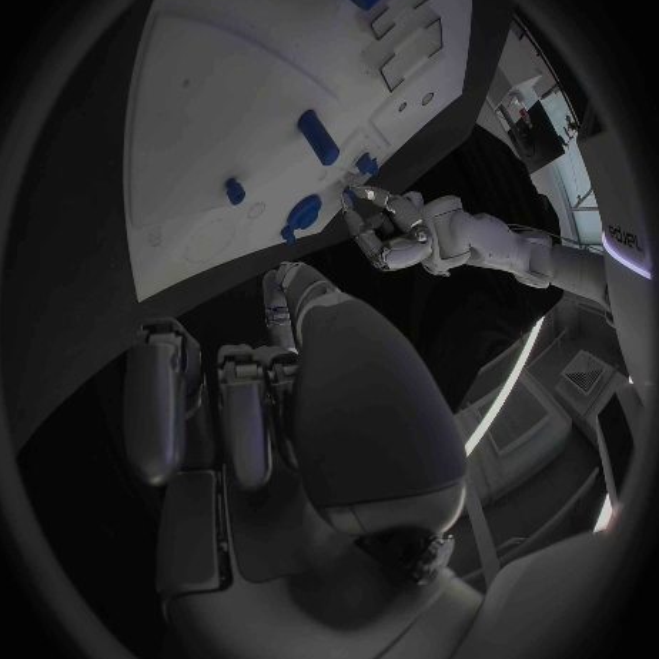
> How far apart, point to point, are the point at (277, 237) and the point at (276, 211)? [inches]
Around 2.9 inches, point to point.
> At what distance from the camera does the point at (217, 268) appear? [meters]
The point at (217, 268) sits about 0.251 meters away.
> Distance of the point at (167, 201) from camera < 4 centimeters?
No
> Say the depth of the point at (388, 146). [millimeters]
Looks like 253 millimeters.
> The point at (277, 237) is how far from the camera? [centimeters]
30.3 centimeters.
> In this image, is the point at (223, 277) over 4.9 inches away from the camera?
Yes
